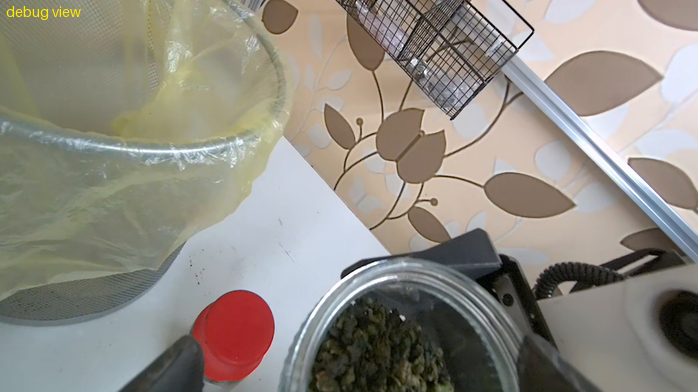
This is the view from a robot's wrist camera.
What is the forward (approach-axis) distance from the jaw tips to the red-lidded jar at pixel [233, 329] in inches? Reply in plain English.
In the pointing direction, the distance still to close between the jaws and the red-lidded jar at pixel [233, 329] is 5.3 in.
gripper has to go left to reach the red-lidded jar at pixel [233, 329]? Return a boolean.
true
